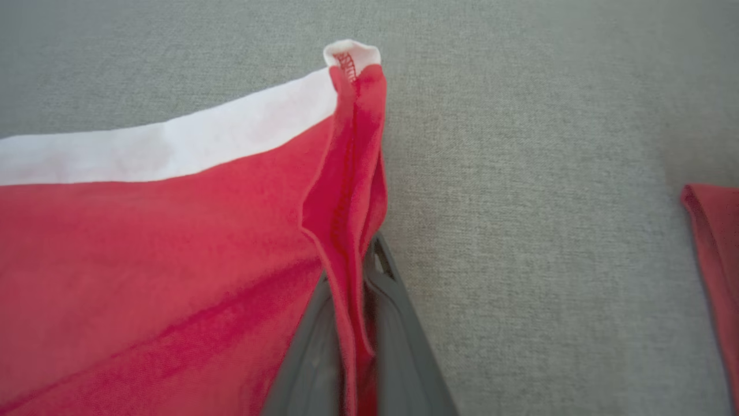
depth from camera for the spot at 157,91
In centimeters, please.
About 16.2cm from the camera.
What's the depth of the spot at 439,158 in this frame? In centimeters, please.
The camera is 13.5cm from the spot at 439,158.
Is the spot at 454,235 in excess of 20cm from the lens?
nope
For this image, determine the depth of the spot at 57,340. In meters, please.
Maybe 0.110m.
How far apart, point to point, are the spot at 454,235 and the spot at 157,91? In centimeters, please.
My estimate is 18.7cm.
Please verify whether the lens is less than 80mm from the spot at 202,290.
nope
